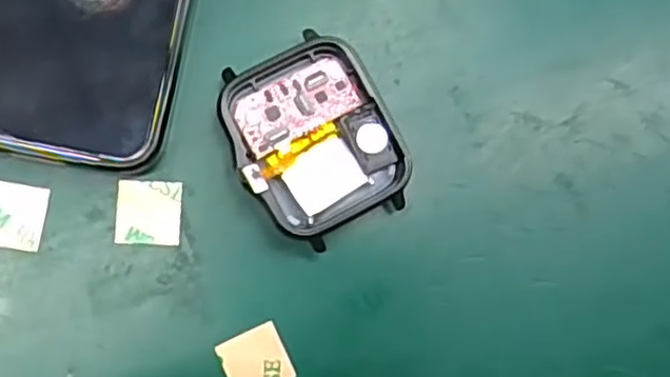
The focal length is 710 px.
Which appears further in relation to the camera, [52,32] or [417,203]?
[417,203]

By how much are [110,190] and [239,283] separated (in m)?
0.039

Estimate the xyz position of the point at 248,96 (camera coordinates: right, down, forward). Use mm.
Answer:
(-21, -22, 169)

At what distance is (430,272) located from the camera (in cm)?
18.2

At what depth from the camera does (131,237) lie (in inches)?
6.75

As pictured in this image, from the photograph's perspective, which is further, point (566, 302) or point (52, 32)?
point (566, 302)

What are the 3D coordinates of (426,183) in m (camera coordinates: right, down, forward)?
(0.024, -0.001, 0.184)

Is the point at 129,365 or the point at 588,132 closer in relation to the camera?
the point at 129,365

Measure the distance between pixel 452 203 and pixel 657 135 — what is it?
61mm

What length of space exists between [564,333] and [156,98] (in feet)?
0.391

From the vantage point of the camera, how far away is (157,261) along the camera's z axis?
17.2cm

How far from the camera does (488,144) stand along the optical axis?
7.35 inches

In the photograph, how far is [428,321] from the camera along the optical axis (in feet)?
0.595

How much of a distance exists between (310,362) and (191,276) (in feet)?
0.119

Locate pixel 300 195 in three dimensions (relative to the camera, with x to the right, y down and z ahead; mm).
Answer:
(-8, 2, 170)

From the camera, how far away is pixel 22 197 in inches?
6.66

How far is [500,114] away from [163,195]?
9.0 cm

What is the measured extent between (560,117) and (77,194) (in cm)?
12.6

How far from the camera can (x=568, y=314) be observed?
18.5cm

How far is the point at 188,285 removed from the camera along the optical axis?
0.172 m

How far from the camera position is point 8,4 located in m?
0.161
